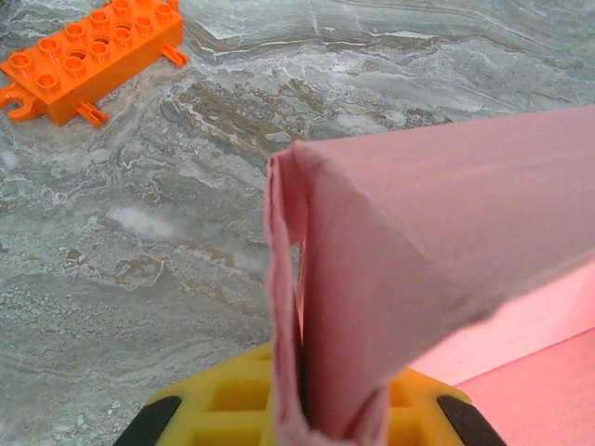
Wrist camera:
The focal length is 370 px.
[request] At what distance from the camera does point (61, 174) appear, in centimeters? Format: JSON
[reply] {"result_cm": 18.5}
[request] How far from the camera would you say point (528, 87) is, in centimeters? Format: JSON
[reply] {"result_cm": 33.0}
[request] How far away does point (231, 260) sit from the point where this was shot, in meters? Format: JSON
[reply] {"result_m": 0.194}
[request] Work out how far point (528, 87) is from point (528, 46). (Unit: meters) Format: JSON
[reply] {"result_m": 0.059}
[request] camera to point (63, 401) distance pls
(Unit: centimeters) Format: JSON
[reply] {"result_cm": 15.2}
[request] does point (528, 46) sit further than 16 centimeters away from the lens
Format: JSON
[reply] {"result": true}
